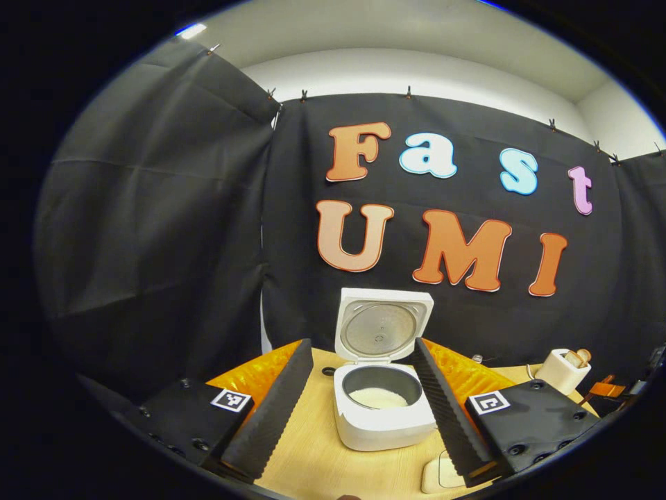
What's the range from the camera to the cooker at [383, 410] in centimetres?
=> 31.0 cm
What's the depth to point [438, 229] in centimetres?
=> 76.6 cm
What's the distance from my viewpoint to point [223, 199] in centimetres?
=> 80.5 cm
